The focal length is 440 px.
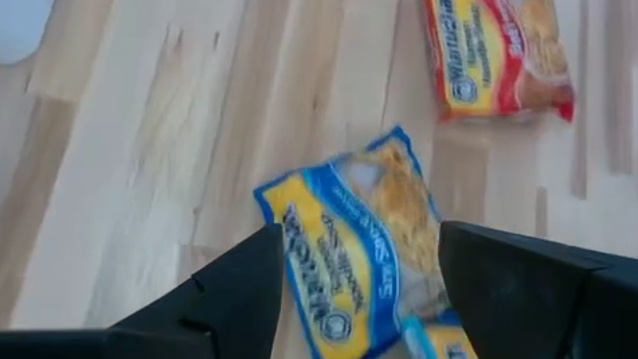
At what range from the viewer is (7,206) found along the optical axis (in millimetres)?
285

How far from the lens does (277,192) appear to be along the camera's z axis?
297mm

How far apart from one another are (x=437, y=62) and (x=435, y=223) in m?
0.127

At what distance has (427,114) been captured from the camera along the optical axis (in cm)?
34.5

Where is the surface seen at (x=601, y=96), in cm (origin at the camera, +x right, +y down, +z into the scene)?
(24.7, -7.3, 37.5)

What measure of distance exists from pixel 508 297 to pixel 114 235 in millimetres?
275

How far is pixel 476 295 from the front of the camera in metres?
0.086

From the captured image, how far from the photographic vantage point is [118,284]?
0.934 feet

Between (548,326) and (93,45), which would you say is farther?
(93,45)

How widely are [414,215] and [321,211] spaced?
62 mm

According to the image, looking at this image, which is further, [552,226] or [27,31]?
[552,226]

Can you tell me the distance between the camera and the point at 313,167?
303 millimetres

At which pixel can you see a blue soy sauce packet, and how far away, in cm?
(356, 257), 28.4 cm

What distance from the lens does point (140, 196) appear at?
299 mm

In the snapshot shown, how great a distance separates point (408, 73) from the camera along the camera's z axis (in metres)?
0.351

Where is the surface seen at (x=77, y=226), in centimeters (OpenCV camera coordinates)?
(-16.0, 3.1, 28.9)

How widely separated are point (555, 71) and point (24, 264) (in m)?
0.404

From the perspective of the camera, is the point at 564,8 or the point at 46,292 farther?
the point at 564,8
